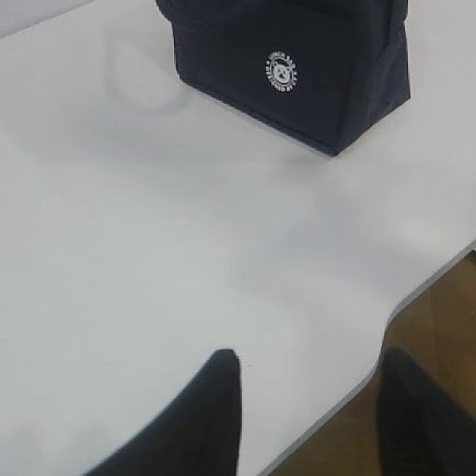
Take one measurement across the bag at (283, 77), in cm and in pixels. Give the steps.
True size: about 23.0 cm
Endpoints: (181, 77), (407, 77)
Size in pixels = 407 - 181 = 226 px
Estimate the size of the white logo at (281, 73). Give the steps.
True size: about 3.5 cm
Endpoints: (281, 51), (281, 91)
Size in pixels = 91 - 51 = 40 px
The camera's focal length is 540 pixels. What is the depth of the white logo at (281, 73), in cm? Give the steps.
Distance from the camera = focal length * true size / size in pixels = 540 * 3.5 / 40 = 47.2 cm
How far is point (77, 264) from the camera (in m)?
0.43
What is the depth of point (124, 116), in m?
0.56
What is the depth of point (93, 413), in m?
0.35
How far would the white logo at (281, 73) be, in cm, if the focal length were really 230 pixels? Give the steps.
Distance from the camera = focal length * true size / size in pixels = 230 * 3.5 / 40 = 20.1 cm
